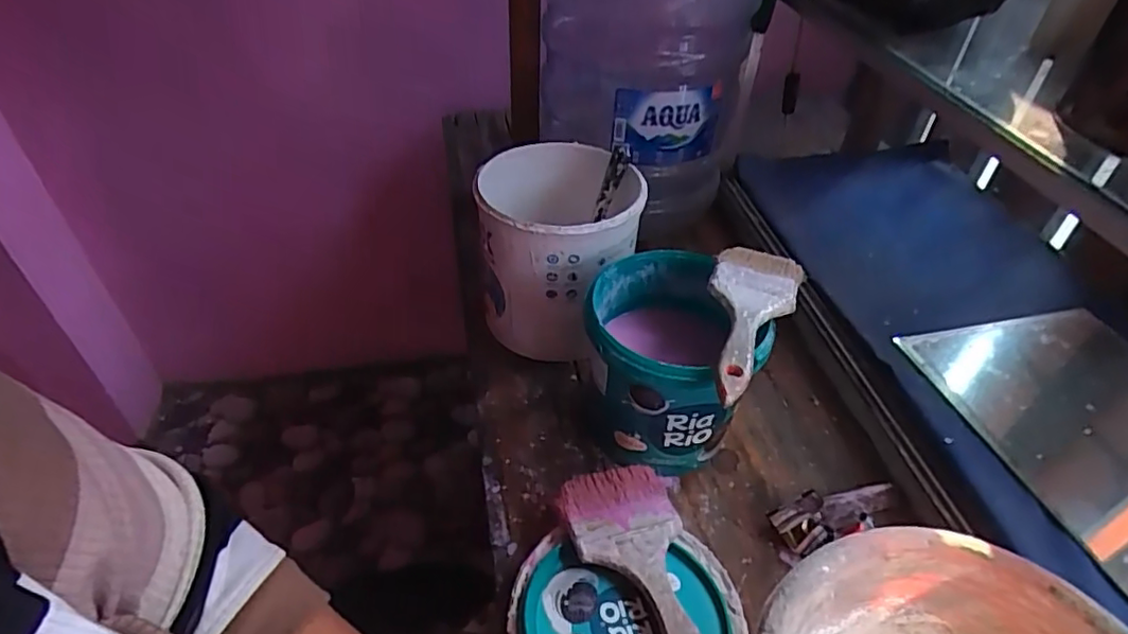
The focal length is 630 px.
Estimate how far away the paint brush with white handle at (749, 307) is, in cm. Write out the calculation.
Endpoints: (767, 253), (723, 405)
Actual span ≈ 13.5 cm
Span in the image = √((767 - 723)² + (405 - 253)²) = 158 px
Distance = focal length · actual span / span in the image = 630 · 13.5 / 158 = 53.8 cm
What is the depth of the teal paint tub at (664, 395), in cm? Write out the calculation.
Endpoints: (653, 249), (668, 476)
Actual span ≈ 22.0 cm
Span in the image = √((668 - 653)² + (476 - 249)²) = 227 px
Distance = focal length · actual span / span in the image = 630 · 22.0 / 227 = 61.1 cm
